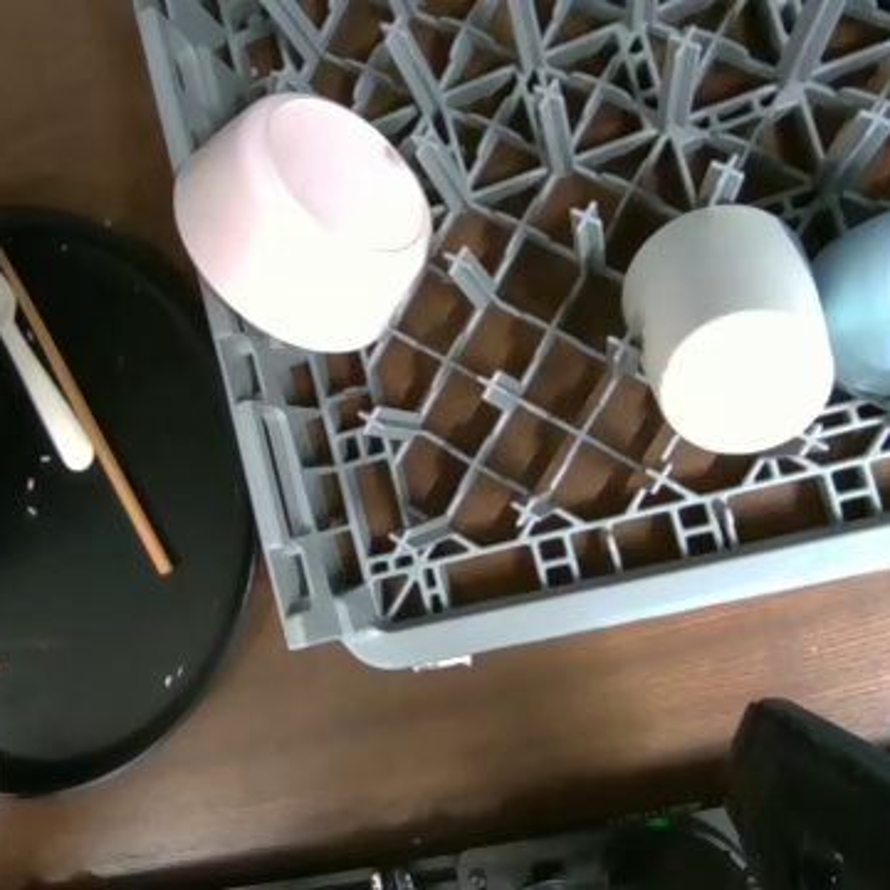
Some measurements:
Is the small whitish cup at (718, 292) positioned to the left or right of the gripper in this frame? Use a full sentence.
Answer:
For alignment with the small whitish cup at (718, 292), the direction of travel is right.
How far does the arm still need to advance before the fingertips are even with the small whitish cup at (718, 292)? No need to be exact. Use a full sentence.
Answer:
The gripper's remaining advance to be level with the small whitish cup at (718, 292) is 21 cm.
